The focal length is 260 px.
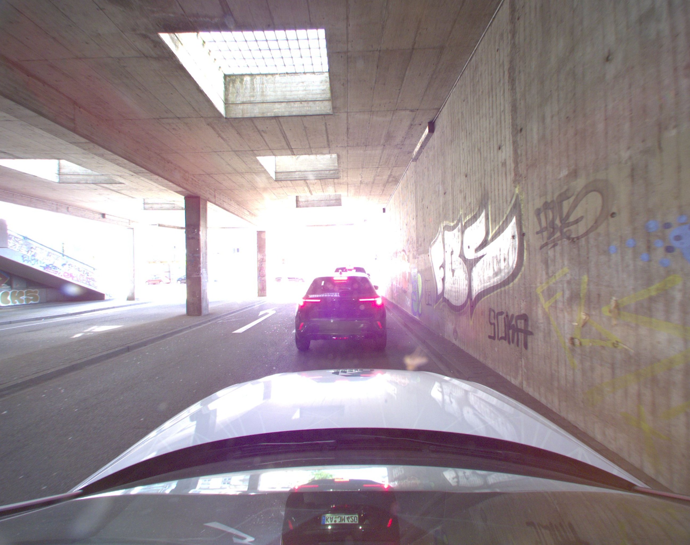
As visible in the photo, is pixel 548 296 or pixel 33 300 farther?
pixel 33 300

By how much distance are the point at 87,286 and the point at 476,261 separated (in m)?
20.2

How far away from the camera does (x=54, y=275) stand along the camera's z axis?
13179 millimetres

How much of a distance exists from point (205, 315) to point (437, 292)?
769cm

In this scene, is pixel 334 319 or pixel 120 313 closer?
pixel 334 319

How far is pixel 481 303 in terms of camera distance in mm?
4028

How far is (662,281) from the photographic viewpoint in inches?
67.0

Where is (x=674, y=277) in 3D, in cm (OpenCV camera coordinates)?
(206, 4, 164)

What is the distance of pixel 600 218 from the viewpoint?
2.11 m

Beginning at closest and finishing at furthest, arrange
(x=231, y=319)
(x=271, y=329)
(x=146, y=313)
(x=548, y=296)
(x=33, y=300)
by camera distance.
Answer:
(x=548, y=296) < (x=271, y=329) < (x=231, y=319) < (x=146, y=313) < (x=33, y=300)

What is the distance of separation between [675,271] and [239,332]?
7.24m

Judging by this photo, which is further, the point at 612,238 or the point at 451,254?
the point at 451,254

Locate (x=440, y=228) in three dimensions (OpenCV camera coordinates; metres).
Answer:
(1.97, -0.91, 5.62)

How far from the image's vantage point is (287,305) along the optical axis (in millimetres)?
12161

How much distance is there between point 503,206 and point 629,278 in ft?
5.71

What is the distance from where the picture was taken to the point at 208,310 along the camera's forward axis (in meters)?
9.19

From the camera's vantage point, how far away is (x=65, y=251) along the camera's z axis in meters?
15.4

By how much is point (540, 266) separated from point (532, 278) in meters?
0.18

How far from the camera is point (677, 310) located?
162 centimetres

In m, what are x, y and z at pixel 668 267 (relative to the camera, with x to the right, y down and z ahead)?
(2.06, -0.02, 1.67)

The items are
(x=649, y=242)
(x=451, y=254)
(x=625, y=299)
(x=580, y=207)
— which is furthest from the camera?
(x=451, y=254)

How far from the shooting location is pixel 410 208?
8396mm

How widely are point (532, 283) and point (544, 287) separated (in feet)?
0.58
